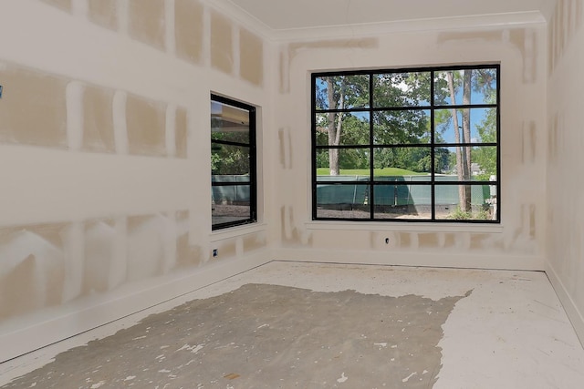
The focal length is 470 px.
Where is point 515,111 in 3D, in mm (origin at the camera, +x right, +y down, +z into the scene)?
(2765, -1029, 5824)

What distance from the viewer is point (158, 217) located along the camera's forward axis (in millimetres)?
4262

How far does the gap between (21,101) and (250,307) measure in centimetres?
239

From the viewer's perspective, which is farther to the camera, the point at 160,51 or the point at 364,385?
the point at 160,51

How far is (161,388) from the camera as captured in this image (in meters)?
2.54

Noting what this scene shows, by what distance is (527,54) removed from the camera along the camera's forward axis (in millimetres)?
5754

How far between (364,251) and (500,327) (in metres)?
2.84

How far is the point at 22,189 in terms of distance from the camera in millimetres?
3000

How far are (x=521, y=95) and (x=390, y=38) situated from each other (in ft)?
5.87

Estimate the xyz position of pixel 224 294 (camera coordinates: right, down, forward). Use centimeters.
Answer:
(-66, 99, 461)

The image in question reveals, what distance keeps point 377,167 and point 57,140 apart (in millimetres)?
4220

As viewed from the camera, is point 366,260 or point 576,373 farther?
point 366,260

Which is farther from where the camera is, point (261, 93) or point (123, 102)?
point (261, 93)

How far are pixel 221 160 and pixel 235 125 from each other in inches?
24.3

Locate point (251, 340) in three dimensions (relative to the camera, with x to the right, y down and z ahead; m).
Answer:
(-0.29, 1.03, 3.30)

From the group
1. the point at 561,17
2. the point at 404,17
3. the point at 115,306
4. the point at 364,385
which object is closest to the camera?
the point at 364,385

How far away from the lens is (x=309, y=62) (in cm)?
647

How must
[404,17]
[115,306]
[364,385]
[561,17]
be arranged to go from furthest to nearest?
[404,17]
[561,17]
[115,306]
[364,385]

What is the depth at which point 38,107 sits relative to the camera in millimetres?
3109

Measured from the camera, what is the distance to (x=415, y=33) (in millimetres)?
6090

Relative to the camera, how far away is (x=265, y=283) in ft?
16.8

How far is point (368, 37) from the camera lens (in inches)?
247

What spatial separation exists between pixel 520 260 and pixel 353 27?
3.66 metres
